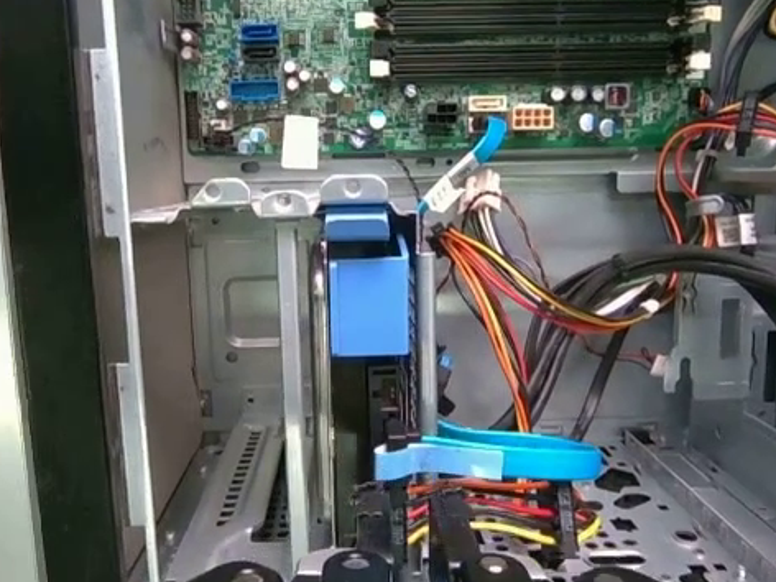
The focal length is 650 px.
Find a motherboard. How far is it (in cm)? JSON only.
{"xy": [377, 12], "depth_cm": 29.2}
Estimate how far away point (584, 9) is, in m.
0.298
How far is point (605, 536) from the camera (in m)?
0.256
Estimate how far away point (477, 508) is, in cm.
18.5
